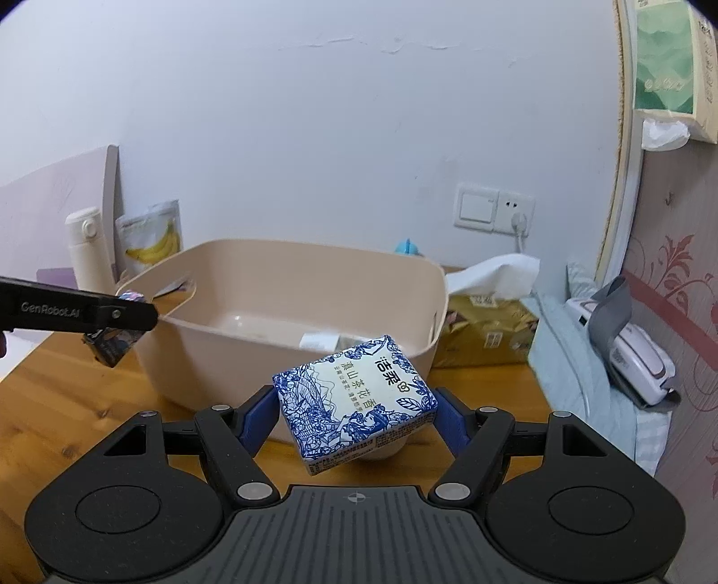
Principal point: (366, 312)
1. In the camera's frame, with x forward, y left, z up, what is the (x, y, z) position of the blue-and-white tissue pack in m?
0.128, 0.001, -0.033
